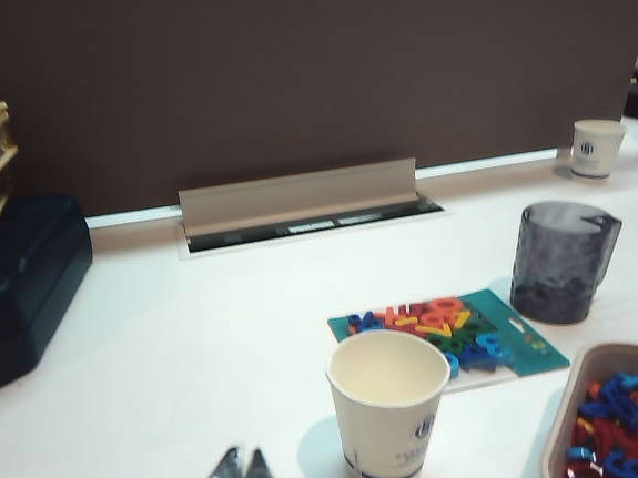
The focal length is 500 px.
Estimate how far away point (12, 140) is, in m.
0.657
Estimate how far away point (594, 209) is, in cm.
48.3
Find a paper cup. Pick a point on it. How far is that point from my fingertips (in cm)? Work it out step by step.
Where the fingertips would meet: at (243, 469), depth: about 9.5 cm
Paper cup: at (387, 376), depth: about 34.6 cm
Forward = object depth - fingertip depth = 34.6 - 9.5 = 25.1 cm
Right of the fingertips: about 7.5 cm
Down from the fingertips: about 3.7 cm
Straight-line distance = sqrt(forward^2 + right^2 + down^2) = sqrt(25.1^2 + 7.5^2 + 3.7^2) = 26.5 cm
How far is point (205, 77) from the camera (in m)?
0.684
